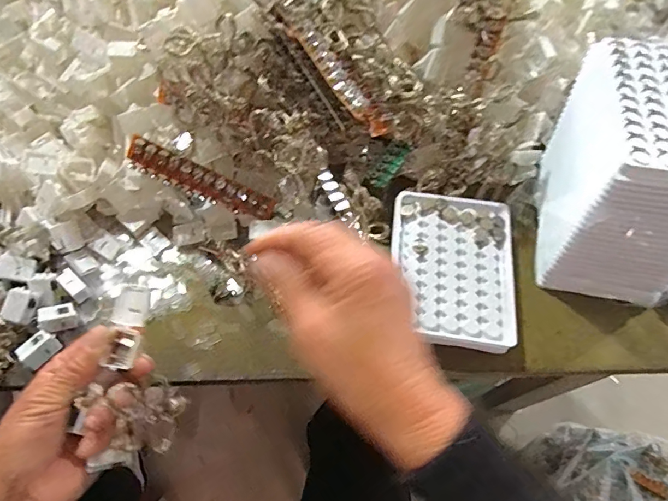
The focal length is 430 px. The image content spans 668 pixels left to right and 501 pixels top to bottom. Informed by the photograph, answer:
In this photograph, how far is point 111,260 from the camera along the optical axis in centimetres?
36.3

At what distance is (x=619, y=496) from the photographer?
2.708 ft

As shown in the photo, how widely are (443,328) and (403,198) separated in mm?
120

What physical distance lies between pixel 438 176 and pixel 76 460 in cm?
36.1

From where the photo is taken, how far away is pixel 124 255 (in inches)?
14.42

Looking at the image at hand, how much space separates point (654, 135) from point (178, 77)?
1.089 feet

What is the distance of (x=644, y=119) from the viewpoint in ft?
1.023

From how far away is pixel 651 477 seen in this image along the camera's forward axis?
0.859m

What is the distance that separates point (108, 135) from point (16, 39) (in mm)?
113

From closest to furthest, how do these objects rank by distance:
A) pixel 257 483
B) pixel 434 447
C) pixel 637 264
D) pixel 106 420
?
pixel 434 447
pixel 106 420
pixel 637 264
pixel 257 483

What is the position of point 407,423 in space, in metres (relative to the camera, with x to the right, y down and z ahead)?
(0.033, 0.081, 0.199)

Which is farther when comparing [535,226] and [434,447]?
[535,226]

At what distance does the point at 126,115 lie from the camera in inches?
14.40

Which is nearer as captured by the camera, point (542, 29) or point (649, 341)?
point (649, 341)

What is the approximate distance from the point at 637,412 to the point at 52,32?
1519 mm

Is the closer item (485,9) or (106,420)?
(106,420)

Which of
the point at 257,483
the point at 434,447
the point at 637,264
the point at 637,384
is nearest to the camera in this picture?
the point at 434,447

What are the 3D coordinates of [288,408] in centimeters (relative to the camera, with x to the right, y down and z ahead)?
(-11.3, 38.2, 101.3)

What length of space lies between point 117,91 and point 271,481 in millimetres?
924

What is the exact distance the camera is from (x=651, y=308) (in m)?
0.380

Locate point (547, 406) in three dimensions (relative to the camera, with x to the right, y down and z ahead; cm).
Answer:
(48.6, 36.3, 102.4)

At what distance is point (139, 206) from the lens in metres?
0.375

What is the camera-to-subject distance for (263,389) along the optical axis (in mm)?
965
